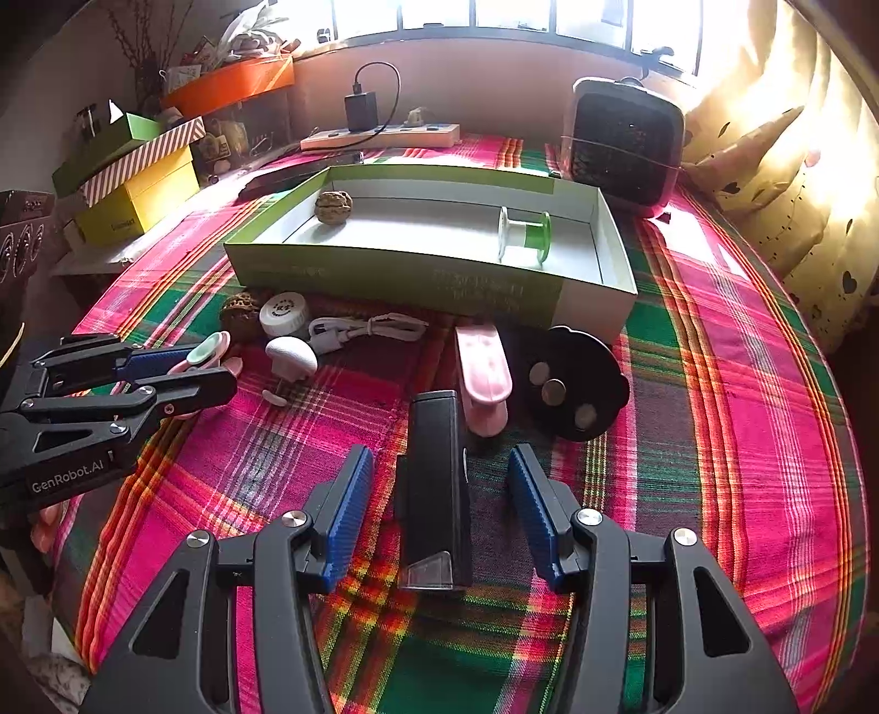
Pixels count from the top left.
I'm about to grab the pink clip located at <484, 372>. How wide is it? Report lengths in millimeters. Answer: Around 19 millimeters, I'd say.
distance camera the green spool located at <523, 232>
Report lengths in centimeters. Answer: The camera is 18.9 centimeters from the green spool located at <523, 232>.
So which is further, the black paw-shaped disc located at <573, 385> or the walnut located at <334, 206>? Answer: That's the walnut.
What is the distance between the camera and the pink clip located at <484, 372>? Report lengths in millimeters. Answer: Close to 126 millimeters.
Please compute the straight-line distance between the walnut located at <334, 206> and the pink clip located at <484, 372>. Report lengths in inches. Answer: roughly 7.7 inches
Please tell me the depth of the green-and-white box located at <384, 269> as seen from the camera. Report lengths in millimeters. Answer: 165 millimeters or so.
